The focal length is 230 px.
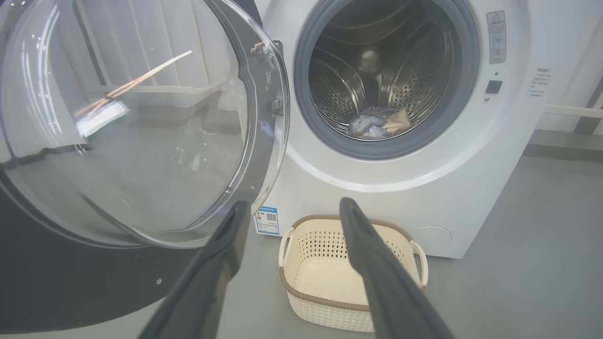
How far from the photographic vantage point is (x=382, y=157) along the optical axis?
0.498 metres

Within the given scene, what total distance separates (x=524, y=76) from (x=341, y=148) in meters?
0.330

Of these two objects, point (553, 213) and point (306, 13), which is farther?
point (553, 213)

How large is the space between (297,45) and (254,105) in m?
0.158

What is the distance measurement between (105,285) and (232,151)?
21.1 cm

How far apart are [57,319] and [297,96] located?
0.435 m

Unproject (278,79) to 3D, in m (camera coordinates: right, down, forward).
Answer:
(-0.030, -0.109, 0.299)

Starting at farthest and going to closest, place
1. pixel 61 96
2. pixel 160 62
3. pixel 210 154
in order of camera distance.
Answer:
pixel 210 154, pixel 160 62, pixel 61 96

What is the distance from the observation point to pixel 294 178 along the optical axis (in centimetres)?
54.6

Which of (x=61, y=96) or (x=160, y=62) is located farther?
(x=160, y=62)

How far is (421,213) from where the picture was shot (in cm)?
53.0

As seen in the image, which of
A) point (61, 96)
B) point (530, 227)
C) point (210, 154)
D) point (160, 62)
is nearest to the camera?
point (61, 96)

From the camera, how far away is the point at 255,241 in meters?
0.683

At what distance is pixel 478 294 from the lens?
1.717 feet

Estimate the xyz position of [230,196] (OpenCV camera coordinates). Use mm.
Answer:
(-106, 48, 345)

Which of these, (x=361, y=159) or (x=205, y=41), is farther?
(x=361, y=159)

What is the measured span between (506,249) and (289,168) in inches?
26.08

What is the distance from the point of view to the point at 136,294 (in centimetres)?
24.9

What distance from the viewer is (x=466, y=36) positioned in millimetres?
356

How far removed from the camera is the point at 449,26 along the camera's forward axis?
0.362 metres

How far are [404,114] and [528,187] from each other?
78.2 cm

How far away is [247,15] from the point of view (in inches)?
9.76

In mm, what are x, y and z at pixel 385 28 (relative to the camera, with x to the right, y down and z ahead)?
(220, -359, 601)
